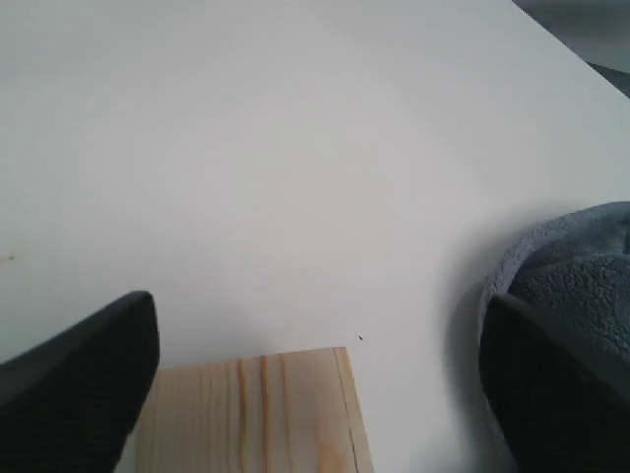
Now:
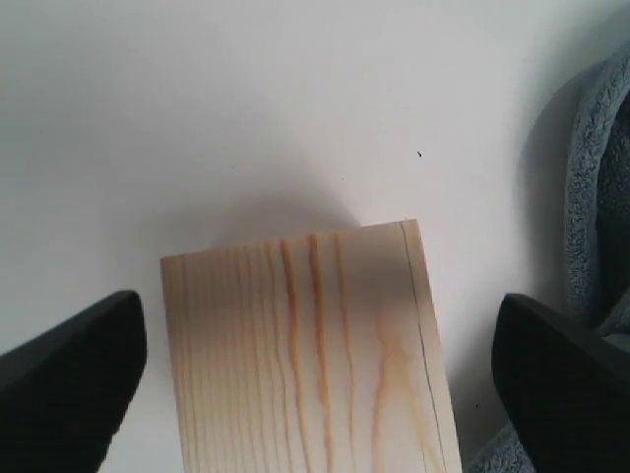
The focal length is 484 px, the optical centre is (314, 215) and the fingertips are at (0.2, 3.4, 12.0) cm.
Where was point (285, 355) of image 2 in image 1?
[234, 457]
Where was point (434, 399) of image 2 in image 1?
out of view
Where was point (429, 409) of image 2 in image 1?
out of view
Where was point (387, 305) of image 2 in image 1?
[322, 413]
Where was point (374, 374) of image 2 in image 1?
out of view
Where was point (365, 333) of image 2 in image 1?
[304, 436]
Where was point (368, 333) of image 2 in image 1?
[307, 436]
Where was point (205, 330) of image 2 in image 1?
[168, 437]
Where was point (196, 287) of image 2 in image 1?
[165, 399]
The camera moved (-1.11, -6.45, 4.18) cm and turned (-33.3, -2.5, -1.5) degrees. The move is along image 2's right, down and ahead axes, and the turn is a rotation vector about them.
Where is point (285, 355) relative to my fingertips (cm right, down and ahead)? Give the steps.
Match in image 1: (234, 457)
Lens distortion: small
Corrected for the turn = (234, 457) rotated by (33.3, 2.5, 1.5) degrees = (261, 156)
Parallax in y = 156 − 355 = -199 px
Pixels from centre = 156 − 215 = -59 px
Depth = (focal length × move down − pixels from centre × move ahead) ÷ parallax = (484 × (-6.45) − (-59) × 4.18) ÷ (-199) = (-3121.8 − (-246.62)) ÷ (-199) = -2875.18 ÷ (-199) = 14.4 cm
Right of the camera = (x − centre x) × depth ÷ focal length = (285 − 314) × 14.4 ÷ 484 = -0.9 cm
Down from the camera = (y − centre y) × depth ÷ focal length = (355 − 215) × 14.4 ÷ 484 = 4.2 cm
Offset = (right, down, depth) − fingertips = (-0.9, 4.2, 14.4) − (0.2, 3.4, 12.0) = (-1.1, 0.8, 2.4) cm
Between the fingers? no
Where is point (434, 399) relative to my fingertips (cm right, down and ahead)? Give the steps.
Match in image 1: out of view, so can't triangulate
Depth by eye ≈ 14.5 cm
Right of the camera = (x − centre x) × depth ÷ focal length = (434 − 314) × 14.5 ÷ 484 = 3.6 cm
Down from the camera = (y − centre y) × depth ÷ focal length = (399 − 215) × 14.5 ÷ 484 = 5.5 cm
Offset = (right, down, depth) − fingertips = (3.6, 5.5, 14.5) − (0.2, 3.4, 12.0) = (3.4, 2.1, 2.5) cm
Between the fingers? no
